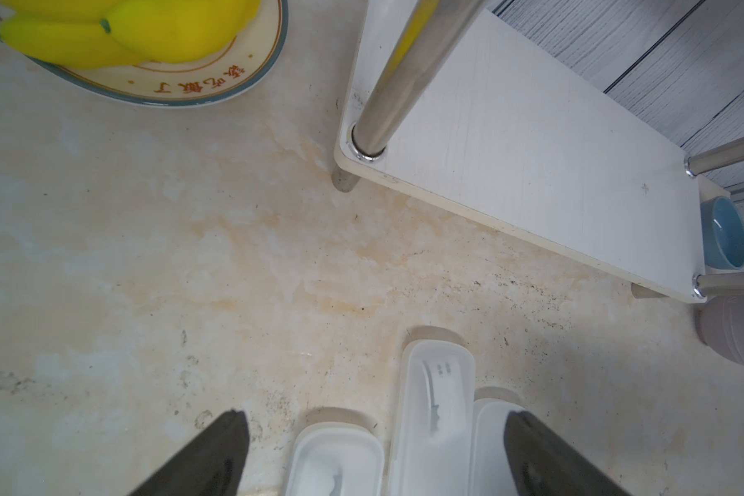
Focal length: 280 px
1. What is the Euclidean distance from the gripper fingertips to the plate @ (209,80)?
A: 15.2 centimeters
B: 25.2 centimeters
B: 25.2 centimeters
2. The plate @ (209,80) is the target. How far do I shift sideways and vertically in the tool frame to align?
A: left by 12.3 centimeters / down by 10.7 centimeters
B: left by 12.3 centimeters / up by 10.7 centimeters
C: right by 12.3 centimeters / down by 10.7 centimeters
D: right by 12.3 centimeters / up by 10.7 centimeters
B: left by 12.3 centimeters / up by 10.7 centimeters
